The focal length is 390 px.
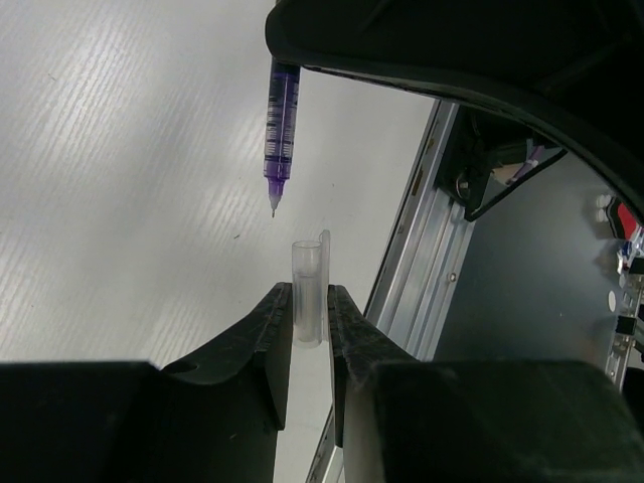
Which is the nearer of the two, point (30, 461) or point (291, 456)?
point (30, 461)

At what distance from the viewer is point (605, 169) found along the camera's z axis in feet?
0.237

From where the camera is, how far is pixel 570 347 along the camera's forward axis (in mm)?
590

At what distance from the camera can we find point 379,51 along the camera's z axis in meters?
0.099

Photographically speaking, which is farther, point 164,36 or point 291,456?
point 291,456

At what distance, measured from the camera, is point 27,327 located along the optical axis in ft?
0.749

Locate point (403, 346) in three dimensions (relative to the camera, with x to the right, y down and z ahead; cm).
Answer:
(7.9, 10.0, 39.7)

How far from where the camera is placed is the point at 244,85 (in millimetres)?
297

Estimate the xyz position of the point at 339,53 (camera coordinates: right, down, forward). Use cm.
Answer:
(0.4, -5.2, 10.5)

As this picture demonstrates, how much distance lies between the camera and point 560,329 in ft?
1.878

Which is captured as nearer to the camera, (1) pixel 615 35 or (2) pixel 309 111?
(1) pixel 615 35

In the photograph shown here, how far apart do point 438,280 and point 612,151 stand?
0.364m

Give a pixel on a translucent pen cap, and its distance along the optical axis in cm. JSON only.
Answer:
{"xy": [307, 303], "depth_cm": 14.6}

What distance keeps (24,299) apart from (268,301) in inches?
7.53

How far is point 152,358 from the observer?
0.267 m

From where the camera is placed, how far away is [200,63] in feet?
0.914

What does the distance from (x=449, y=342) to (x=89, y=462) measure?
0.444 m
